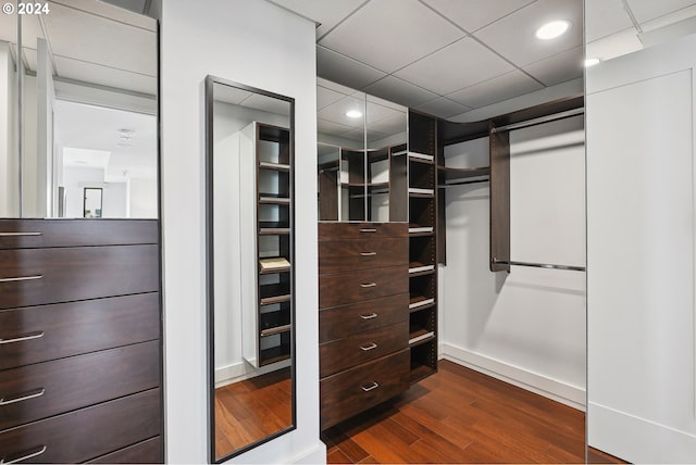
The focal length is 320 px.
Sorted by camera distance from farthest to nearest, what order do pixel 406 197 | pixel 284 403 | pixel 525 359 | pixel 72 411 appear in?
pixel 525 359 > pixel 406 197 > pixel 284 403 > pixel 72 411

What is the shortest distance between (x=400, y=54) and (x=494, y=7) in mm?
618

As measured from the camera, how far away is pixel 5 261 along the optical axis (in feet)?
3.62

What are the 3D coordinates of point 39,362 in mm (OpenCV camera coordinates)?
(-1122, 473, 1147)

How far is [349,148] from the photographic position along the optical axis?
6.68 ft

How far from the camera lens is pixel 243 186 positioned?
1.54 meters

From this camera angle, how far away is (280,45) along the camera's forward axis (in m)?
1.66

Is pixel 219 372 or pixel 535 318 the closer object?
pixel 219 372

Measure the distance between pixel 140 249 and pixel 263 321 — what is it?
0.66 m

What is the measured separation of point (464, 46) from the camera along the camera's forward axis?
2.02 meters

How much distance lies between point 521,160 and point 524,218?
0.53 m

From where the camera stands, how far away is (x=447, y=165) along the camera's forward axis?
3445 mm

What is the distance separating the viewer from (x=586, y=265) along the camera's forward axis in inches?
39.1

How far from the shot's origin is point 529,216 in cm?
280

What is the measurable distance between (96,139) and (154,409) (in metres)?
1.16

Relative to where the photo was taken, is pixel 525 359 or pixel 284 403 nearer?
pixel 284 403

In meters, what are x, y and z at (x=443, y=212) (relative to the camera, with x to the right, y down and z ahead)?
(1.04, -0.22, 3.45)

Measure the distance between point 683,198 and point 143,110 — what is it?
187 cm

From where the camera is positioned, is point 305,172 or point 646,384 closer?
point 646,384

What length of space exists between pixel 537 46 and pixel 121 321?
2775 millimetres

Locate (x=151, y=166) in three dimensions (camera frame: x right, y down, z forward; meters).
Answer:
(-0.85, -0.29, 1.37)

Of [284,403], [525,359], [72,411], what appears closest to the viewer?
[72,411]

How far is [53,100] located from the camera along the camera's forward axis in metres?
1.21
